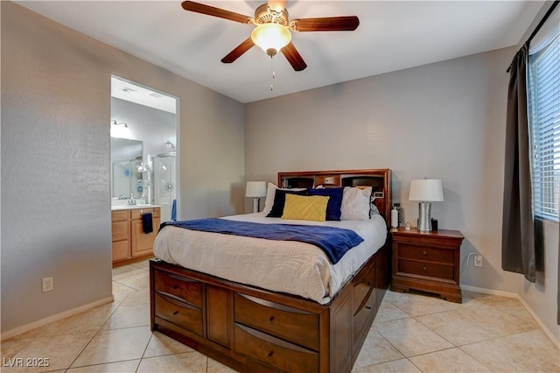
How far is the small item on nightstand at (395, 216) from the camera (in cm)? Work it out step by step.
Edge pixels: (394, 206), (394, 228)
Real size ≈ 28.6 cm
Apparent size = 228 − 206 = 22 px
Focal length ≈ 260 px
Distance from the camera = focal length × real size / apparent size = 260 × 28.6 / 22 = 338.0 cm
